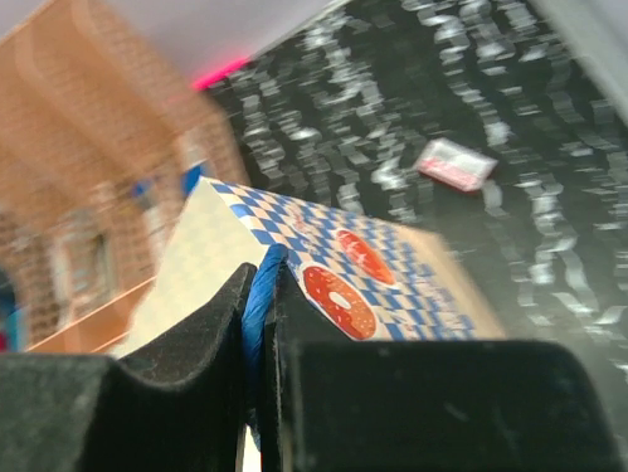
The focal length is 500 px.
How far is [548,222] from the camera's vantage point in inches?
19.36

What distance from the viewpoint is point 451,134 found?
563mm

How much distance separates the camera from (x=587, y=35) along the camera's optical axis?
1.759 ft

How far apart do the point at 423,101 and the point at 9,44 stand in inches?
18.71

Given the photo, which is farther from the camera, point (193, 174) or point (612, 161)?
point (193, 174)

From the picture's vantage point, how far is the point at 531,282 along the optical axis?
0.481 metres

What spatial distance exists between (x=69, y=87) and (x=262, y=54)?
0.967 feet

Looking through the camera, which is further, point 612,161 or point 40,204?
point 40,204

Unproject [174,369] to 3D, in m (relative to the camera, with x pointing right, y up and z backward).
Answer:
(-0.021, -0.020, -0.073)

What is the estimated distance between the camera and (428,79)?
1.963 ft

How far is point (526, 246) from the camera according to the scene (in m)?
0.493

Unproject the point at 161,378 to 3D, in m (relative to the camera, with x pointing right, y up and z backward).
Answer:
(-0.021, -0.020, -0.068)

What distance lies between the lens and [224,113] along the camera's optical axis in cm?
72.3

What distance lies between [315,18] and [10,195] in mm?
501

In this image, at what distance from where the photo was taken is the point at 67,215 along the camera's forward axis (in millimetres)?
743

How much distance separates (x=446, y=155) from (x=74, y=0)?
1.399ft

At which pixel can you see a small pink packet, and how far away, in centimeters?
[456, 165], 53.5 centimeters

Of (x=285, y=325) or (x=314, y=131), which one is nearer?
(x=285, y=325)
